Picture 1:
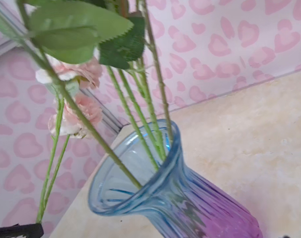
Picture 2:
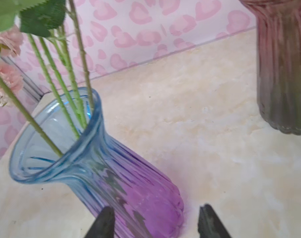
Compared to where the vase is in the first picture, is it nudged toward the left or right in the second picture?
left
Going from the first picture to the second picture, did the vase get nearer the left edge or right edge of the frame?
left edge
